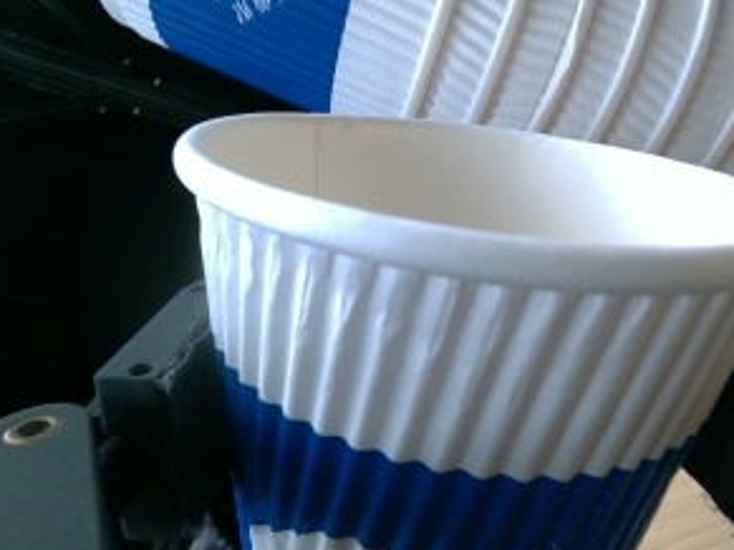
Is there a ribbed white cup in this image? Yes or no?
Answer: yes
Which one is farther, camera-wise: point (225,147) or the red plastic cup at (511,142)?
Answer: I can't find the red plastic cup in this picture.
